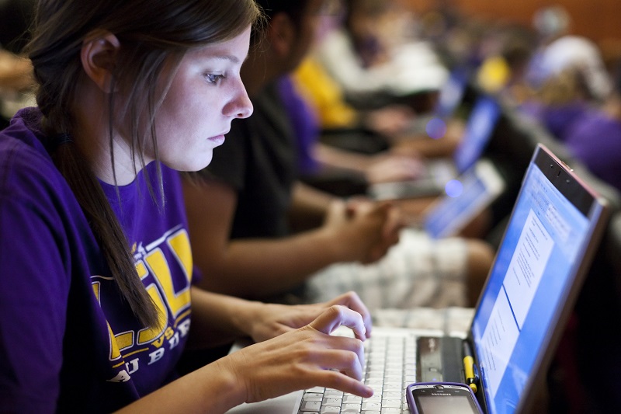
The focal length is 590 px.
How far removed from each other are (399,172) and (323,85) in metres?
1.24

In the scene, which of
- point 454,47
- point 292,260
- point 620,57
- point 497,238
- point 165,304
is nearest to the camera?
point 165,304

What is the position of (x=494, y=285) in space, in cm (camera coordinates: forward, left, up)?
(85, -26, -11)

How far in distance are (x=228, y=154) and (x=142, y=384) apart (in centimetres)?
56

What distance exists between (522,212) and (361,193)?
166cm

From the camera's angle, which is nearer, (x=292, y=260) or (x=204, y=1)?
(x=204, y=1)

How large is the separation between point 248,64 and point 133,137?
21.5 inches

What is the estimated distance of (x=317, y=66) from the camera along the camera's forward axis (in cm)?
416

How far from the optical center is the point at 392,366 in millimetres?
890

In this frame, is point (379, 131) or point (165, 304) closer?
point (165, 304)

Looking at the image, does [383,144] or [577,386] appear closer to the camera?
[577,386]

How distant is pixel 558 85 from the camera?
146 inches

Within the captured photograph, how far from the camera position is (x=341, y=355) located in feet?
2.32

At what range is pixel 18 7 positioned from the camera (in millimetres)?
2621

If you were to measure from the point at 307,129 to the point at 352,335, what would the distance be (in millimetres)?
1239

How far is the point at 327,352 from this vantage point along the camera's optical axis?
707mm

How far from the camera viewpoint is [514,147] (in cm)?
206

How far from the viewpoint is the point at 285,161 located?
1465mm

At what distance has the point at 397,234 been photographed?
145 cm

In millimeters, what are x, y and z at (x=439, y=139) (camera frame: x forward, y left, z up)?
(3230, -702, 367)

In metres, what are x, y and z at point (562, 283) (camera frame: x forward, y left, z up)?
(0.56, -0.24, -0.07)

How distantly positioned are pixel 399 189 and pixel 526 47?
10.0ft

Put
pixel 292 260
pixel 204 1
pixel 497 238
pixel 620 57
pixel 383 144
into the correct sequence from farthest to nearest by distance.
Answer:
pixel 620 57 > pixel 383 144 > pixel 497 238 > pixel 292 260 > pixel 204 1
